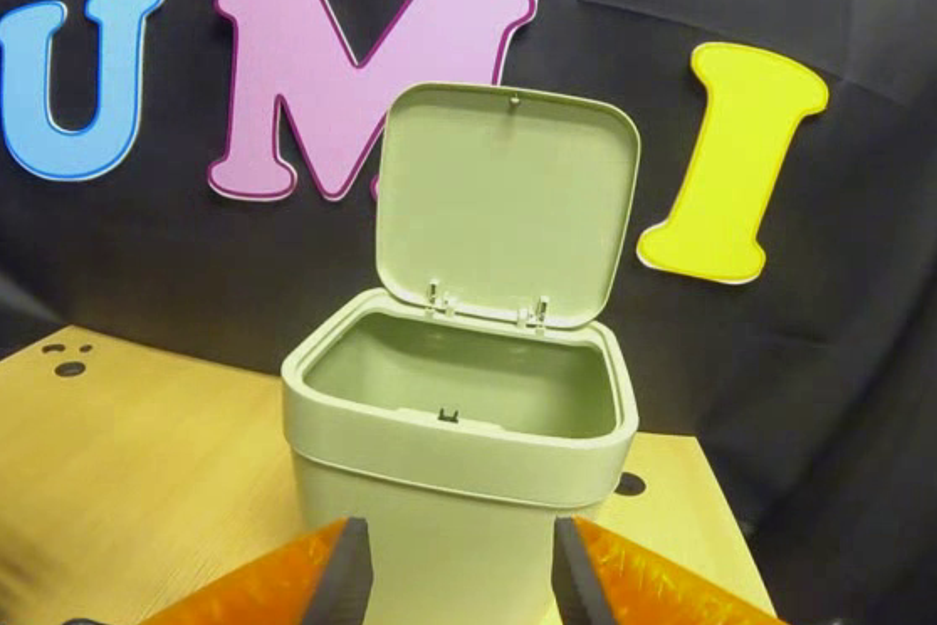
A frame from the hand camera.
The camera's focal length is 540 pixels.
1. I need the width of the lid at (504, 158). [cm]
About 18.8cm across.
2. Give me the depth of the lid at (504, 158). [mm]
It's roughly 377mm from the lens.
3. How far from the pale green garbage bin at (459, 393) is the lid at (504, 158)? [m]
roughly 0.239m
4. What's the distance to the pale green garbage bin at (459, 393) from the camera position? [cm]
Looks like 48.1cm.
